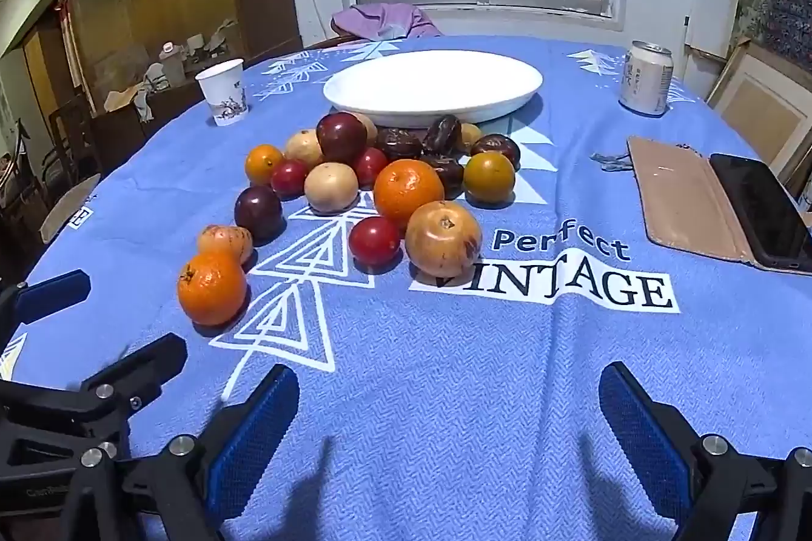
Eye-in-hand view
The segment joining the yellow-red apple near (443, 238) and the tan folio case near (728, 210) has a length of 25.7 centimetres.
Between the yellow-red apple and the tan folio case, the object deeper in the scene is the tan folio case.
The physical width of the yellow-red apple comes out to 4.2 centimetres.
